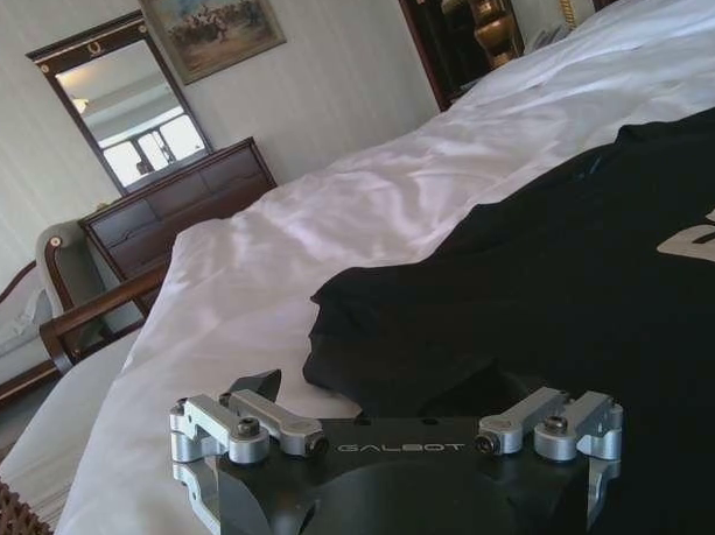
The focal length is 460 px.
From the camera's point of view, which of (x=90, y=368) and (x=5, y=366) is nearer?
(x=90, y=368)

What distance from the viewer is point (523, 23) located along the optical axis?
8.392ft

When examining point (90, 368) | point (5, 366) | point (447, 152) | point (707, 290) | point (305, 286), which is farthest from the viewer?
point (5, 366)

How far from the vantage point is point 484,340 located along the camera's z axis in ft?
0.81

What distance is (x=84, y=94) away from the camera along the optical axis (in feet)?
9.69

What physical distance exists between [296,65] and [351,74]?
423 millimetres

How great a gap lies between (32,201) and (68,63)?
2.965 ft

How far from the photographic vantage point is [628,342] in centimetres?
19.9

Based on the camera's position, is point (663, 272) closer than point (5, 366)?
Yes

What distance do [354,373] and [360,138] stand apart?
11.605 feet

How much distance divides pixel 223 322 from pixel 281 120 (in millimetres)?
3211

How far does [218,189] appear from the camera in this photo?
2874mm

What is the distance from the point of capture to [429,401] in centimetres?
19.9

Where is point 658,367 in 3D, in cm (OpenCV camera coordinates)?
(12.0, 4.0, 18.0)

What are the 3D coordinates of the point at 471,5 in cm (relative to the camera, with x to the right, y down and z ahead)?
(63.6, -146.1, 255.2)

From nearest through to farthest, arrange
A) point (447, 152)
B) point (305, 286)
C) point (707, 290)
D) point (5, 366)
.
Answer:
1. point (707, 290)
2. point (305, 286)
3. point (447, 152)
4. point (5, 366)

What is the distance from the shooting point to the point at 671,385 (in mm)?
171

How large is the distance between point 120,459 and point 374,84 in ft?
12.09

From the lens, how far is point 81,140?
3.02 m

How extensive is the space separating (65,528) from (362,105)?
3.64 meters

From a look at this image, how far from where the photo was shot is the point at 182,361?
13.55 inches

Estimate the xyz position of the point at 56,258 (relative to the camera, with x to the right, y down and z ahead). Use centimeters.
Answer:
(-161.3, -5.0, 246.3)

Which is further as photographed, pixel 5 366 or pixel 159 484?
pixel 5 366
